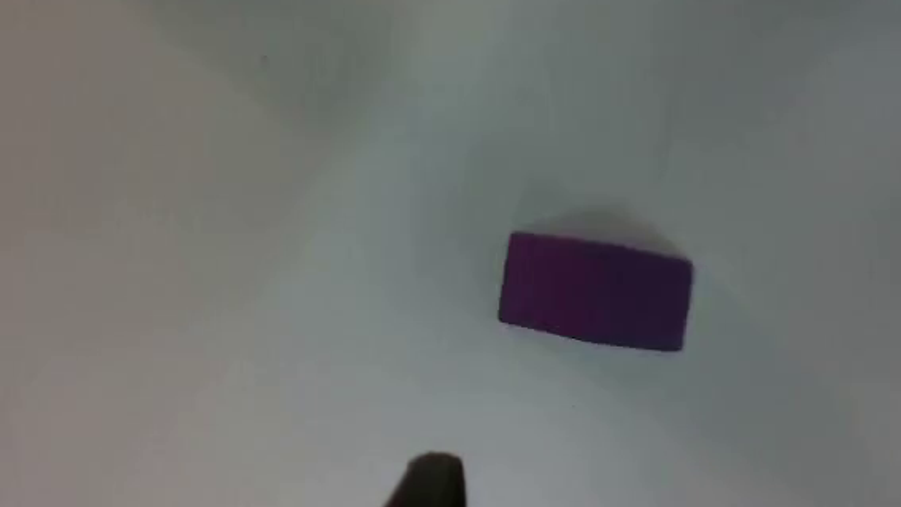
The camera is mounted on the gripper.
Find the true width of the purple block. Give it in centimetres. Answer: 2.8cm
